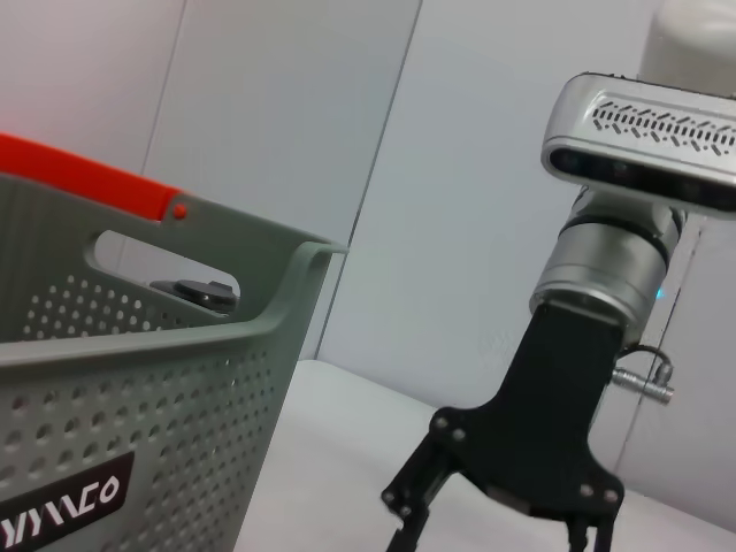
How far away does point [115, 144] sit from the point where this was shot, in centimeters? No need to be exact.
It's about 52 cm away.

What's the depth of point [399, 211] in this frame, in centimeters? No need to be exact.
I'd estimate 88 cm.

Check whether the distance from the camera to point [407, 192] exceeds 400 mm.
yes

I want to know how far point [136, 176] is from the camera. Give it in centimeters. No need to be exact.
I'd estimate 43 cm.

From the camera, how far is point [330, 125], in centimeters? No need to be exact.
It's 79 cm away.

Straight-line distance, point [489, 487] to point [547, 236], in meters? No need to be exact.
About 0.53 m, straight-line.

